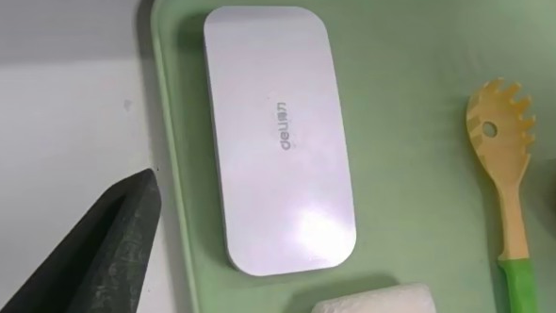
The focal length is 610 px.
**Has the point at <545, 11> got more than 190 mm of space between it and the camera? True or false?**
True

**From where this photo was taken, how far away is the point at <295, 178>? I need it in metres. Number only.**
0.280

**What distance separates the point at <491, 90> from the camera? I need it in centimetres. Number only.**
33.8

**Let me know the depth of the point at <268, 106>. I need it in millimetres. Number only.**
286

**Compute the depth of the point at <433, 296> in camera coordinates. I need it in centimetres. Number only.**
31.1

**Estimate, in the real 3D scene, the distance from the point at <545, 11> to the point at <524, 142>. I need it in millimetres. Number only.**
99

